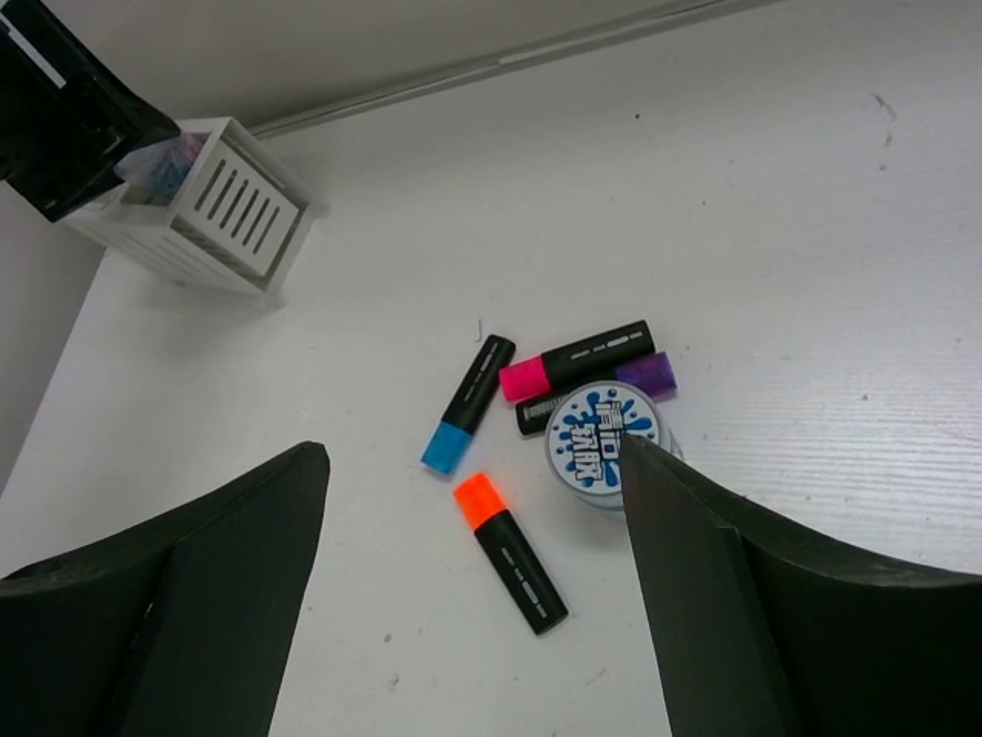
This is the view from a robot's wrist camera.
is the blue splash label near <588, 426> left of the jaws -> No
remaining TCP advance to the blue splash label near <588, 426>? Tell me briefly. -> Estimated 4.0 in.
